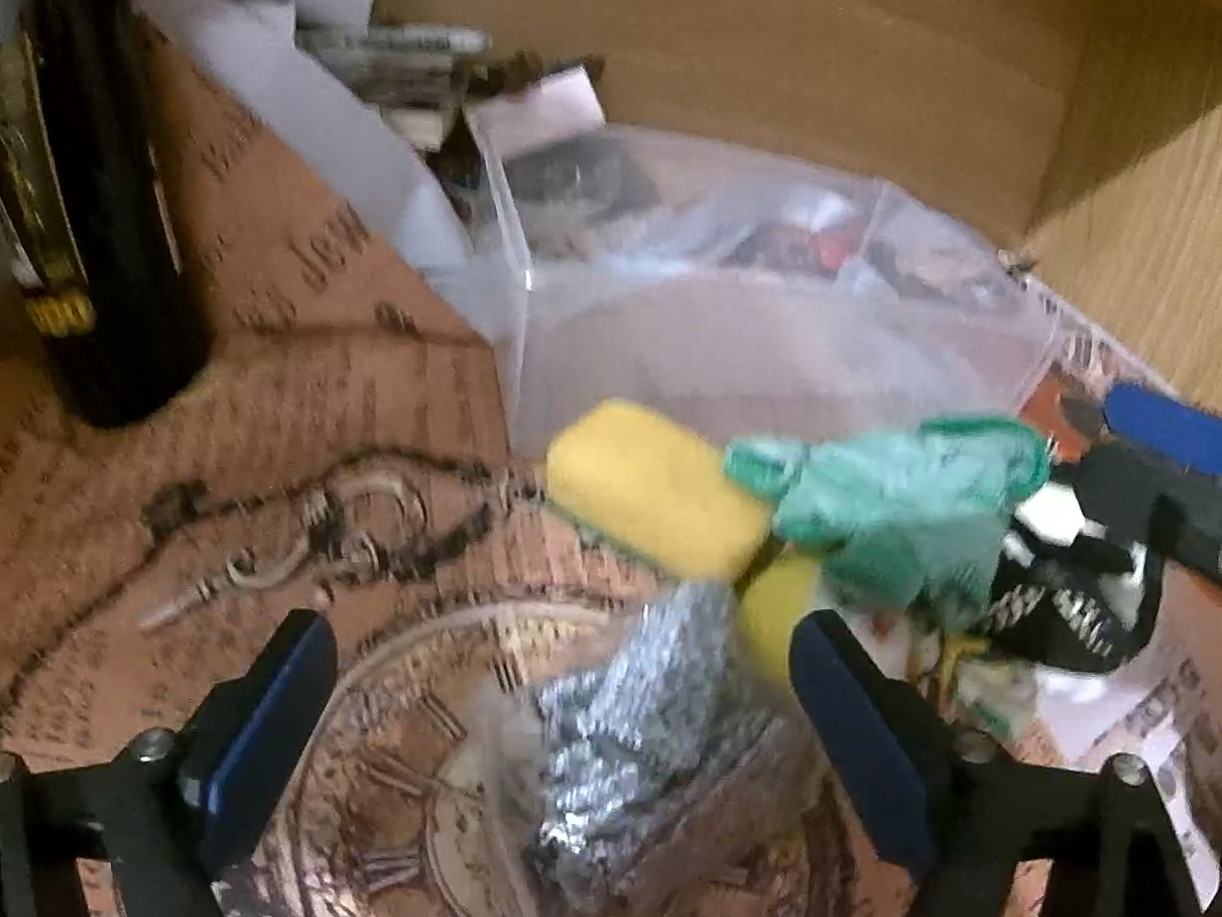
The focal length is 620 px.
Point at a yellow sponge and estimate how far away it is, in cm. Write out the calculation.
Position in the image: (626, 473)
Edges: (559, 433), (760, 548)
Span in the image = √((760 - 559)² + (548 - 433)²) = 232 px
Real span ≈ 6.5 cm
Distance from the camera = focal length · real span / span in the image = 620 · 6.5 / 232 = 17.4 cm
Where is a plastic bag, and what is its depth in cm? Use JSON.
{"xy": [649, 765], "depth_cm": 10.4}
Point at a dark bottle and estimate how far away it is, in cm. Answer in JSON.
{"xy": [84, 287], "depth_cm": 17.1}
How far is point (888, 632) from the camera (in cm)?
12.9
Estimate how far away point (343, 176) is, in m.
0.240
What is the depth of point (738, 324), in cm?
18.3
